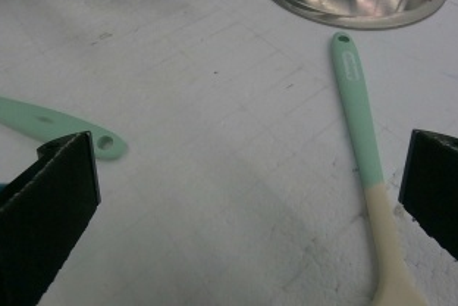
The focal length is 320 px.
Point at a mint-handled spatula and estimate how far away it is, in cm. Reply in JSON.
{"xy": [44, 124], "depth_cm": 16.2}
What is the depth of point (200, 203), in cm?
14.4
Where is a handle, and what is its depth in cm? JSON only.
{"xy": [345, 56], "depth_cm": 18.8}
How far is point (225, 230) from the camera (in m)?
0.14
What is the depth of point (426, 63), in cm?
19.0
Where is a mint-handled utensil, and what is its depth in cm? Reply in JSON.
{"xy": [397, 280], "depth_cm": 11.8}
